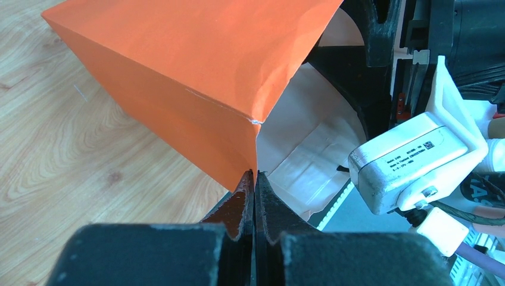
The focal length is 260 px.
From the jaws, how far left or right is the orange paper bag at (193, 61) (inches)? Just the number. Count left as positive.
+1.2
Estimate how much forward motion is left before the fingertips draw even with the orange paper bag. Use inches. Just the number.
1.3
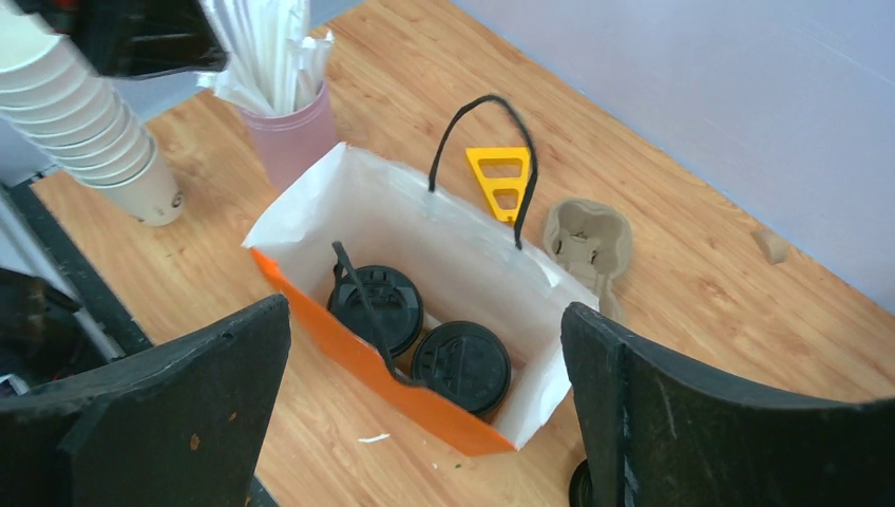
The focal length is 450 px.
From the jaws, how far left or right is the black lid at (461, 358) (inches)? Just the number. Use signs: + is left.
-0.9
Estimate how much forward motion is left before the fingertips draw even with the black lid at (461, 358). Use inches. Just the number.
4.1
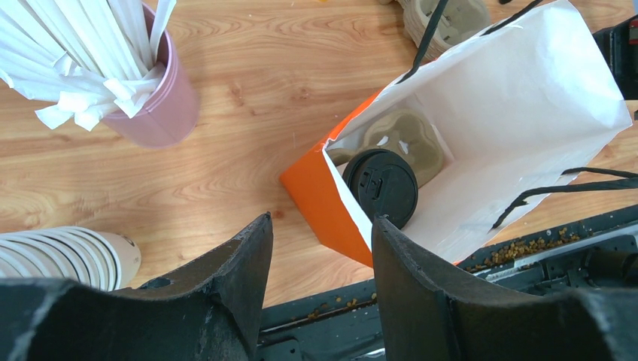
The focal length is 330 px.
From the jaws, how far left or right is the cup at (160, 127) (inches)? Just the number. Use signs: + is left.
+6.7
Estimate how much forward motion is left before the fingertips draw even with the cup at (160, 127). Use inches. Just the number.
6.9
